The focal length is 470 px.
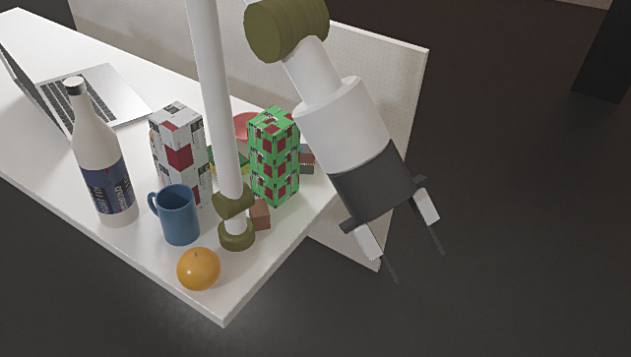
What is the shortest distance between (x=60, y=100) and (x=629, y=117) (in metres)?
2.55

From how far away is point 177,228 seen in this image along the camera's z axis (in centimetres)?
83.6

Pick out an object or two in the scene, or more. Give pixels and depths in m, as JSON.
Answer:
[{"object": "box", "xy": [274, 155], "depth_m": 0.857}, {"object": "block", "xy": [260, 214], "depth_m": 0.883}, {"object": "laptop", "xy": [99, 88], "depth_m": 1.232}]

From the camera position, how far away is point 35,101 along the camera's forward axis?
0.96m

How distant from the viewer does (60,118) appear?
1124 mm

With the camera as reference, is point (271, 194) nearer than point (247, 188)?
No

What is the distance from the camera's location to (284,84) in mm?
1397

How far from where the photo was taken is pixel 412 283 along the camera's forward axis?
1637 mm

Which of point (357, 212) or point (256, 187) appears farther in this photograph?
point (256, 187)

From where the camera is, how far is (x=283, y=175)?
0.92m

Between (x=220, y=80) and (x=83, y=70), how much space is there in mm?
836

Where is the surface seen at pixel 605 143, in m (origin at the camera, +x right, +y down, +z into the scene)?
(1.348, -0.164, 2.281)

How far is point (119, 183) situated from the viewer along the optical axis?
32.87 inches

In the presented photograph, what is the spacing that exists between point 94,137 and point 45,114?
0.32 meters

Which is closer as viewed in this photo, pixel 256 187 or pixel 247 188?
pixel 247 188

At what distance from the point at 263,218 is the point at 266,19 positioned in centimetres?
54.1

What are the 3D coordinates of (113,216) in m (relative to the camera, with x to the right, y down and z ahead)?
(-0.381, 0.072, 0.871)

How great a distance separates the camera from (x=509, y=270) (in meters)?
1.70
